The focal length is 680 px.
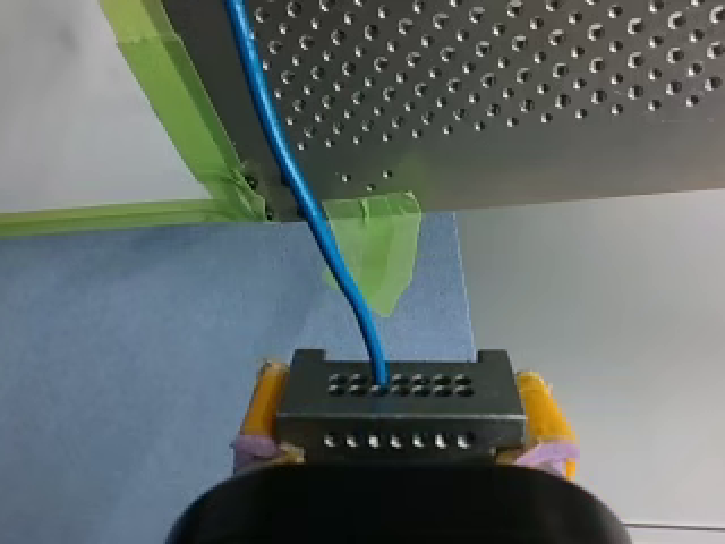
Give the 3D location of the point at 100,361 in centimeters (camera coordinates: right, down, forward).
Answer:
(-27.1, 9.3, 72.0)

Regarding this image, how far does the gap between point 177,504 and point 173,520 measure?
2.4 centimetres

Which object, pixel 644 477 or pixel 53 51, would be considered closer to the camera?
pixel 53 51

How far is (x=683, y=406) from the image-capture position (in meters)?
0.690

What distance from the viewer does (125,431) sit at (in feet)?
2.452

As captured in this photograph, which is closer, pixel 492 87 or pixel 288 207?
pixel 492 87

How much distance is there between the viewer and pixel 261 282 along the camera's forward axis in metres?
0.673

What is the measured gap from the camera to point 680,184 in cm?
42.5

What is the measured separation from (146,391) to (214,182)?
1.028 ft

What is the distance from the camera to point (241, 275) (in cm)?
67.1

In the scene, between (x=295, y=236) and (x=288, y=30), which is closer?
(x=288, y=30)

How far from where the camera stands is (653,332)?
2.166ft

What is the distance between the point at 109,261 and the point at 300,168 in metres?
0.287

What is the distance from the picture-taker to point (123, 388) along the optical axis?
28.72 inches

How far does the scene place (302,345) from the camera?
0.698 meters

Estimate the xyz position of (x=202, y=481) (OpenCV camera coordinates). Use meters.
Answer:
(-0.177, 0.233, 0.763)

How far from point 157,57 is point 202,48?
0.106 feet
